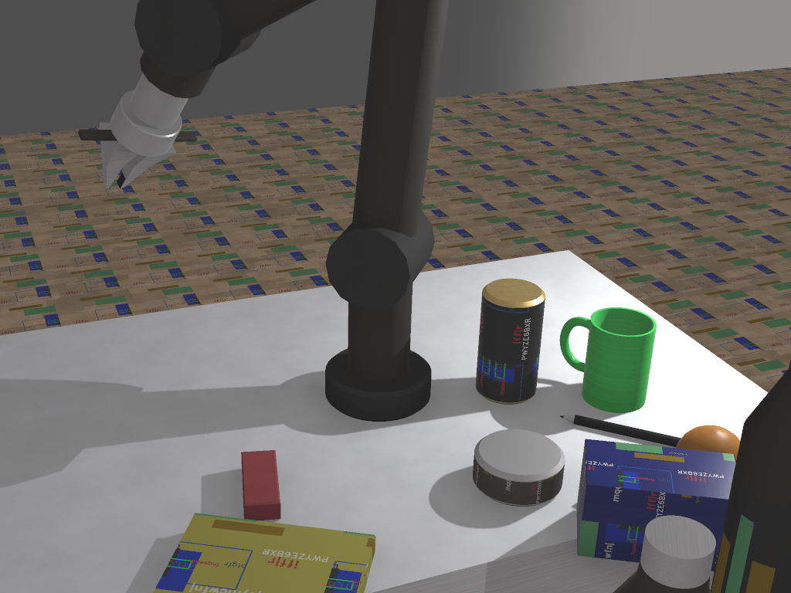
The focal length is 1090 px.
Work out whether the spot at (530, 194) or the pen at (622, 430) is the more distant one.

The spot at (530, 194).

45 centimetres — is the box at (646, 494) closer than that to the camera? (Y/N)

N.

What depth does the camera see the spot at (609, 464) at? Round it.

93 centimetres.

How far does the spot at (617, 540) lie from the point of view of this shot? Round it.

93 centimetres.

Give me the range from the camera to the mug at (614, 357). Round it.

113 centimetres.

